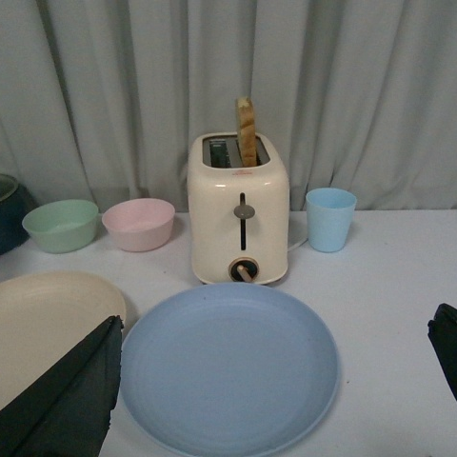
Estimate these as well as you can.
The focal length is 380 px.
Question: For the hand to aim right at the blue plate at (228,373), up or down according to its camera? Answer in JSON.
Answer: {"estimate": "down"}

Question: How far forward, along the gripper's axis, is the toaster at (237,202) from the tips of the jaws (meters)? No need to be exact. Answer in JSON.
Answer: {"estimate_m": 0.33}

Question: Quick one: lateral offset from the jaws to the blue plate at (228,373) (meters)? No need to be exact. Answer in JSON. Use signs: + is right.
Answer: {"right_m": -0.01}

